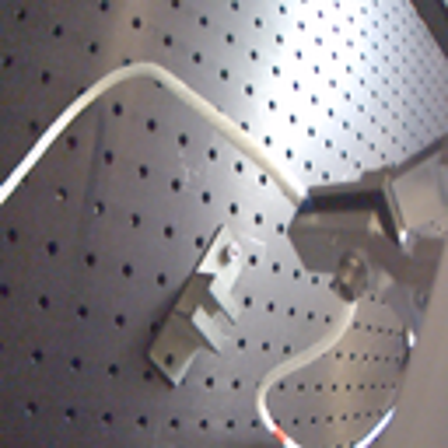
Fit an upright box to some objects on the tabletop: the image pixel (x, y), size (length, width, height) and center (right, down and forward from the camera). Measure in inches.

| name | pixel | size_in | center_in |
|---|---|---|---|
| metal bracket | [190, 327] | [3.4, 1.3, 1.1] | [-0.4, 1.7, 9.6] |

